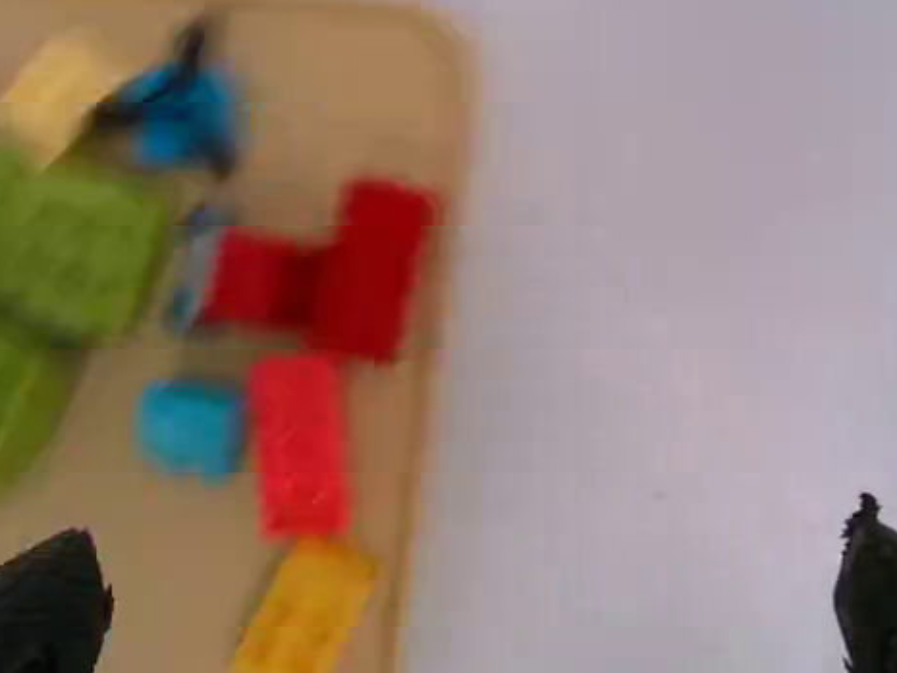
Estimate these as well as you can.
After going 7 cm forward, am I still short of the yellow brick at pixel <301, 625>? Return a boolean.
true
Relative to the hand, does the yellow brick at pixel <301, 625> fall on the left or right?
left
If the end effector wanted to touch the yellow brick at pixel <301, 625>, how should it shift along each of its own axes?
left: 5.9 cm, down: 14.6 cm, forward: 11.4 cm
